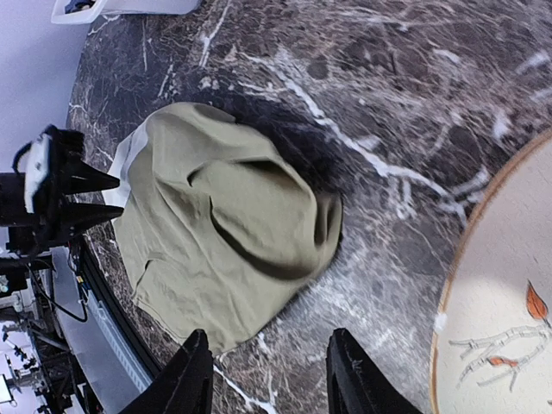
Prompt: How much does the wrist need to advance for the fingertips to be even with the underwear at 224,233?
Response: Around 130 millimetres.

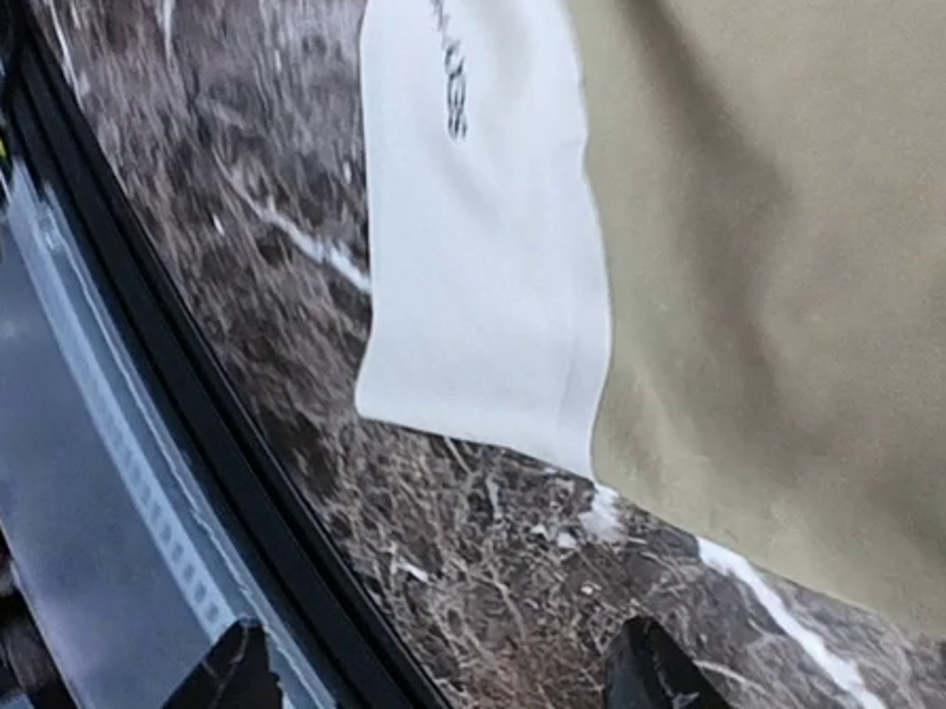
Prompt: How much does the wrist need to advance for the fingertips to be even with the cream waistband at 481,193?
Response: Around 96 millimetres.

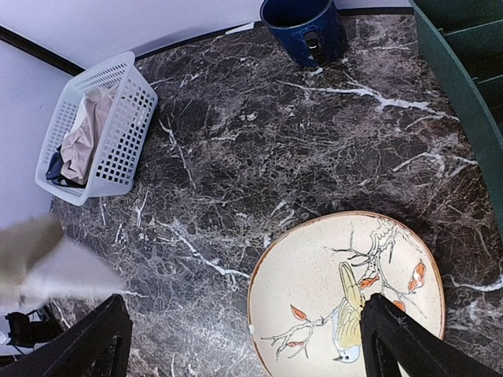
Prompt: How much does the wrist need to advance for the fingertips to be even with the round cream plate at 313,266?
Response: Around 137 millimetres.

